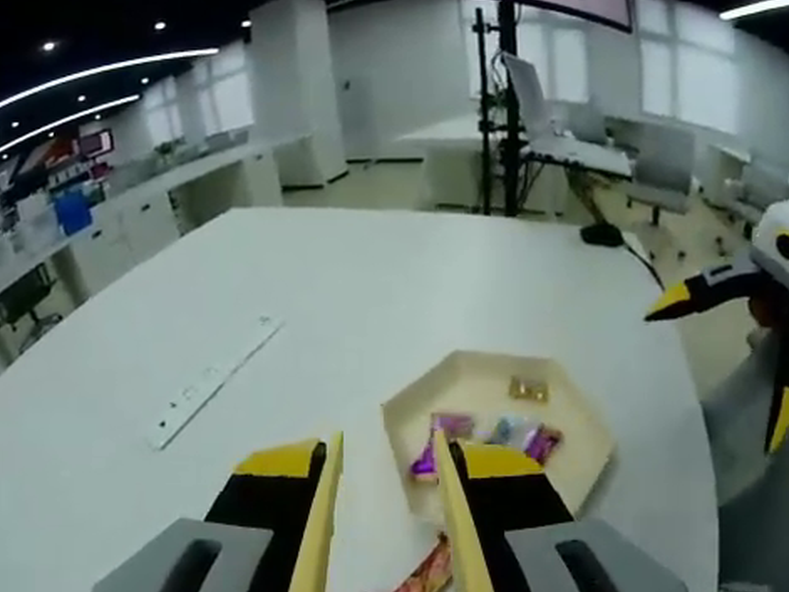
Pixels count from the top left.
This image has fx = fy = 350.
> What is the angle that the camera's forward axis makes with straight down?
58°
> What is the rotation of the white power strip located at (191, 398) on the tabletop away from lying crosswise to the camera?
66°
